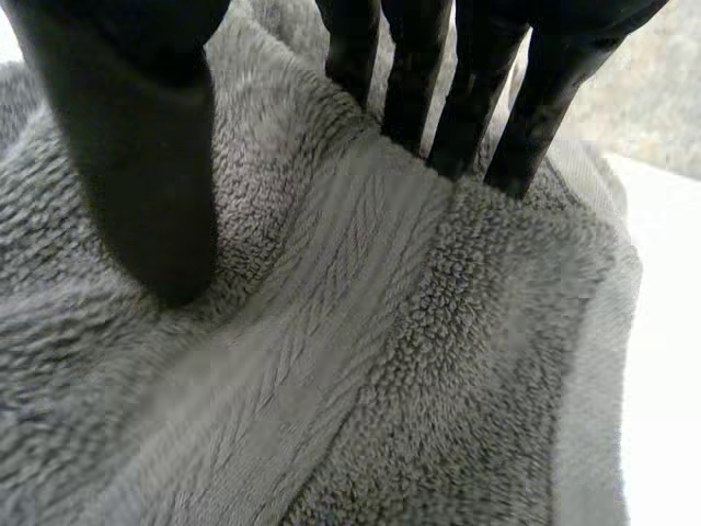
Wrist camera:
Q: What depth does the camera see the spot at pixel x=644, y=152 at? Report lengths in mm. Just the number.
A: 525
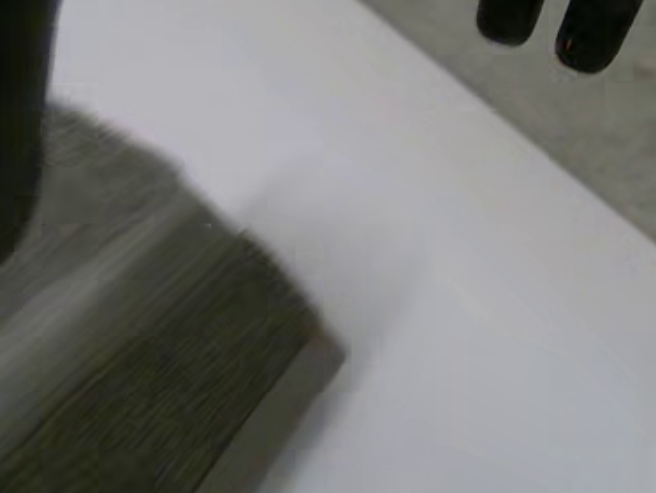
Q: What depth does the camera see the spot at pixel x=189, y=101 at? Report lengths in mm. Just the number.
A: 419
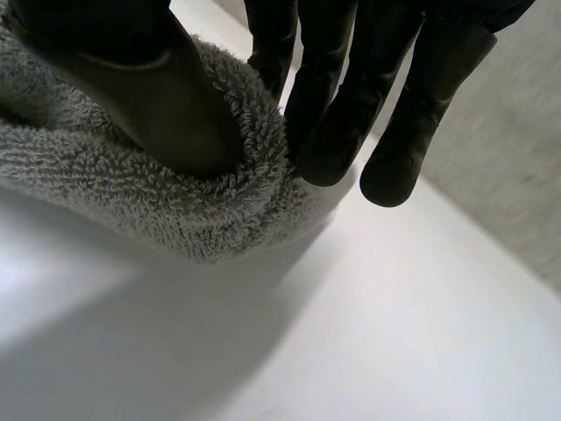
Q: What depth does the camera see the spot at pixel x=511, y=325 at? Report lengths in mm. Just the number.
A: 348
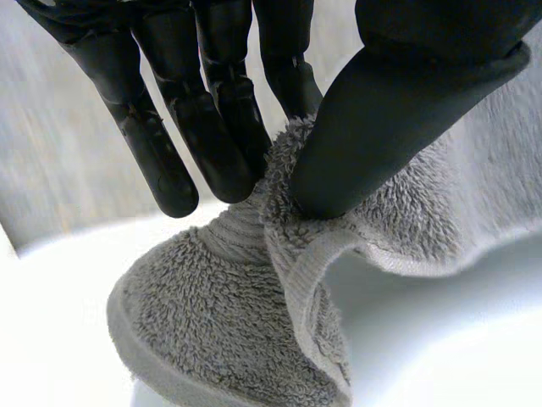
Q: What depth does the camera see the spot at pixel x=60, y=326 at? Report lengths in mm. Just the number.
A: 377
